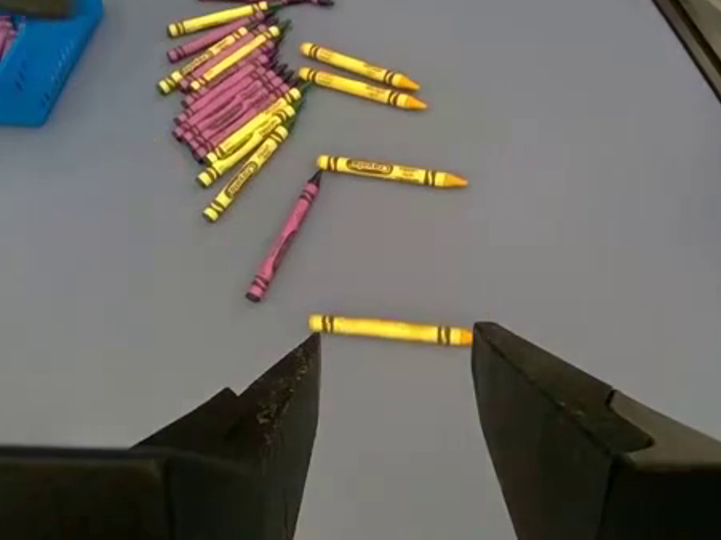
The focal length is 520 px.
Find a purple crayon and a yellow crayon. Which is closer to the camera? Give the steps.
Purple crayon: pixel (309, 195), depth: about 31.0 cm
Yellow crayon: pixel (320, 53), depth: about 36.2 cm
Comparison: 31.0 < 36.2
Closer to the camera: purple crayon
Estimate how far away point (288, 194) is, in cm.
32.1
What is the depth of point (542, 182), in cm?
30.3
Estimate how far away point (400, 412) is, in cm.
25.7
